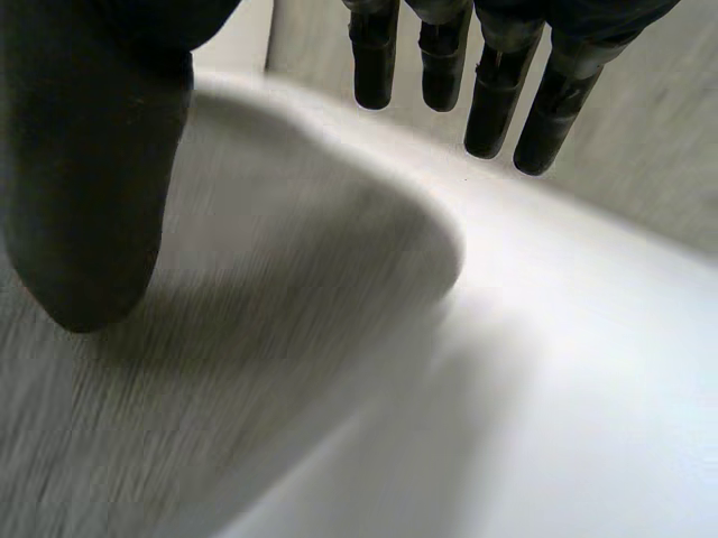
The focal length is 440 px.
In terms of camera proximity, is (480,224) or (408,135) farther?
(408,135)

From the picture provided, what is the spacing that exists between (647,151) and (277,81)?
0.631 meters

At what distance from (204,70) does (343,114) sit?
26.7 centimetres

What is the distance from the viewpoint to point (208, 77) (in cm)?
76.0

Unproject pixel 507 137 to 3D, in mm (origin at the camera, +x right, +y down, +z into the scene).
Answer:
(214, -180, 619)

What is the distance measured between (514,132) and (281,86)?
1.442 ft

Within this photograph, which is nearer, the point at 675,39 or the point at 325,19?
the point at 675,39

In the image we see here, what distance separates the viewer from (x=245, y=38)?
0.805 m

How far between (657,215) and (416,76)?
0.392m

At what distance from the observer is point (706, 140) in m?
0.488

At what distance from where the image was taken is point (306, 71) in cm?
82.7

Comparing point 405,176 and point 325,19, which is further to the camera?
point 325,19

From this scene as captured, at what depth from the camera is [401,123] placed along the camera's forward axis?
0.725 metres

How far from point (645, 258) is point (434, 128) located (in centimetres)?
35.3

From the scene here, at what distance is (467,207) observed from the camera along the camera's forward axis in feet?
1.605

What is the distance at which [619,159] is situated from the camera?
1.786 feet

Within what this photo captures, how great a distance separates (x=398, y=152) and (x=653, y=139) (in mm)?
306

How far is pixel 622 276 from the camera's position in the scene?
429 millimetres

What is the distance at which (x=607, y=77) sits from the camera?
532mm

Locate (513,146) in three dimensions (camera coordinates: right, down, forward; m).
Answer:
(0.221, -0.167, 0.617)

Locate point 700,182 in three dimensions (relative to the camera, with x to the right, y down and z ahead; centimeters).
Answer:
(39.5, -9.5, 50.1)
